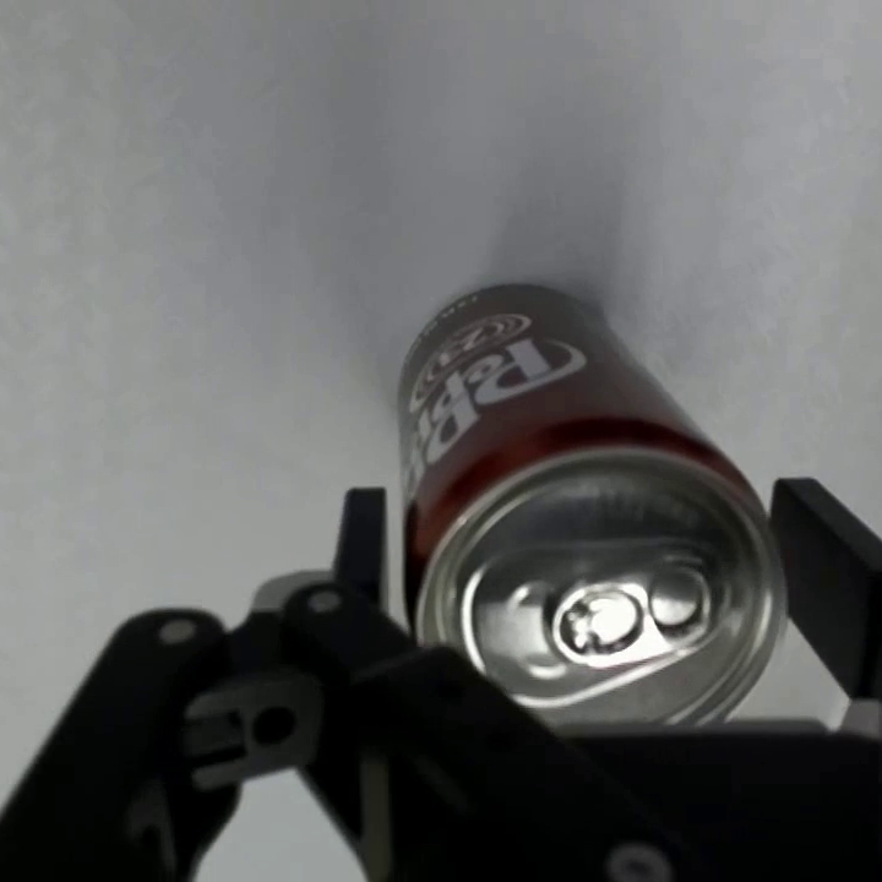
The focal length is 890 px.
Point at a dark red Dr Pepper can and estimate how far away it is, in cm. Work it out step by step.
Location: (589, 553)
Edge pixels: (406, 510), (757, 498)
Size in the image = √((757 − 406)² + (510 − 498)²) = 351 px
Physical size ≈ 5.4 cm
Distance = focal length × physical size ÷ size in the image = 890 × 5.4 ÷ 351 = 13.7 cm
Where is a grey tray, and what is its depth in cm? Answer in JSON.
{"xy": [139, 206], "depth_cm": 21.0}
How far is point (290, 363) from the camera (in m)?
0.224
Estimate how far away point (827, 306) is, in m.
0.222
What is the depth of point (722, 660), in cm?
13.8
